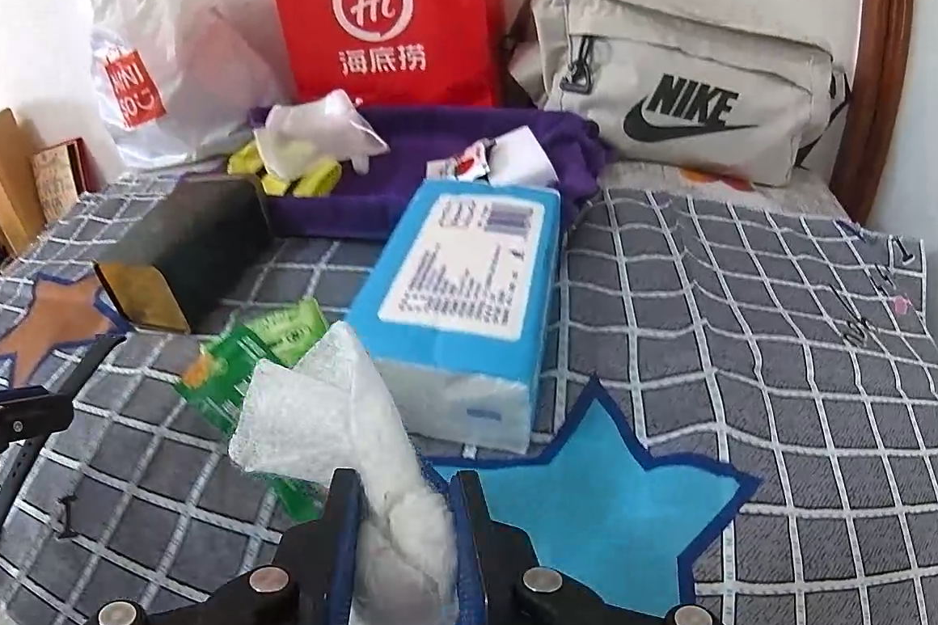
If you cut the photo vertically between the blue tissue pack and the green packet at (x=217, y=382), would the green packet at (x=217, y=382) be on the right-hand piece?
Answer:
No.
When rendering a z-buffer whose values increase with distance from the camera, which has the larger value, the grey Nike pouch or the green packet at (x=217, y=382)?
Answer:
The grey Nike pouch.
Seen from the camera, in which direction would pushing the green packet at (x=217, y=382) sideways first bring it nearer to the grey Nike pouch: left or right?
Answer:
Right.
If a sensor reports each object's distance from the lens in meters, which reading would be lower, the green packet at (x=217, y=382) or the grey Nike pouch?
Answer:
The green packet.
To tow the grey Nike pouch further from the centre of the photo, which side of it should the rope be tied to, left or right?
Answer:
Right.
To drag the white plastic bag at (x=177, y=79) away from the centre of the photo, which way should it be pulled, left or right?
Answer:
Left.
